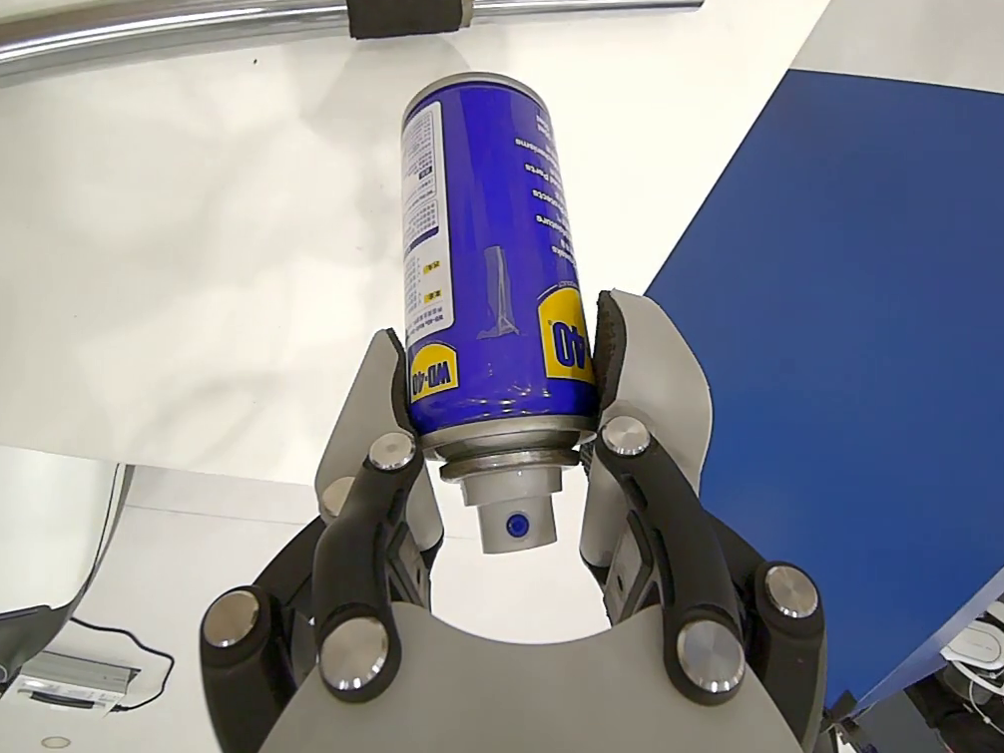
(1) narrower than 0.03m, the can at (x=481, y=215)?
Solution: no
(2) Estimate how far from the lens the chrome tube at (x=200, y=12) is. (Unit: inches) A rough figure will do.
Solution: 5in
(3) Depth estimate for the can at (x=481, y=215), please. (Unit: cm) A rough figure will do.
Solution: 11cm
